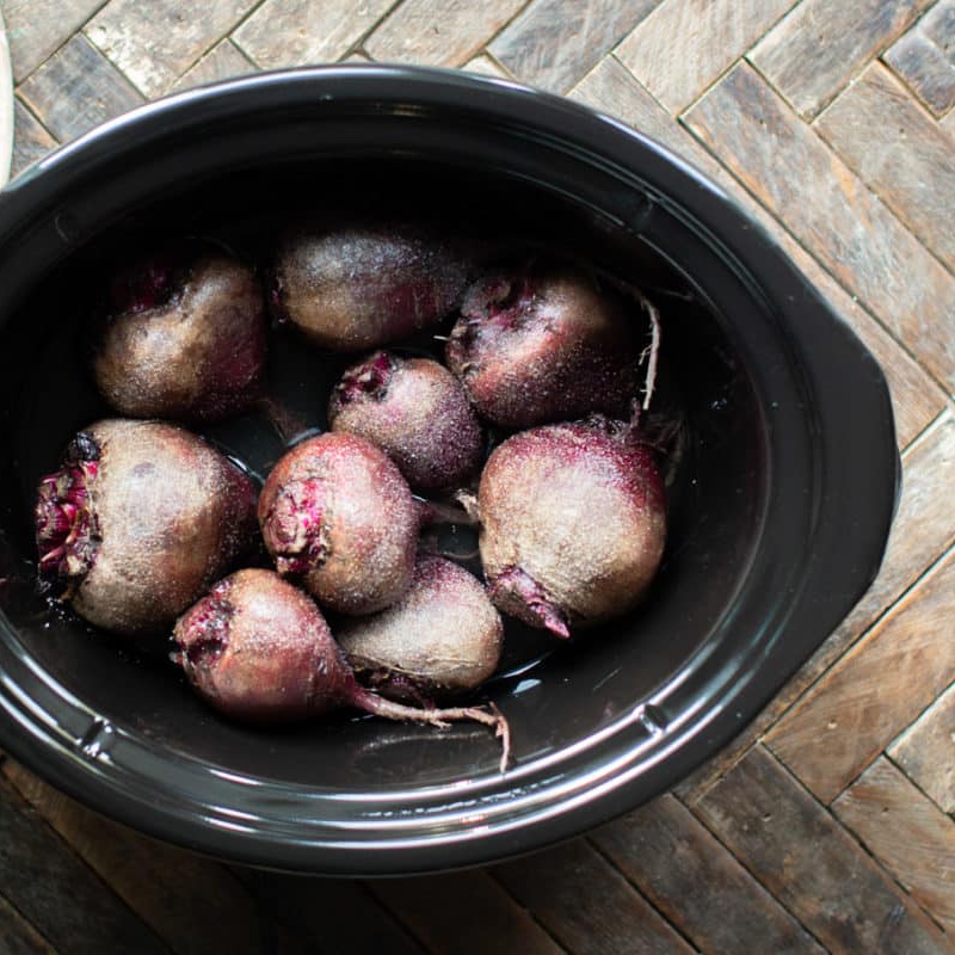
bigger in real life the beet root tail seen at column 438, row 716 or the raw beet seen at column 284, row 659: The raw beet
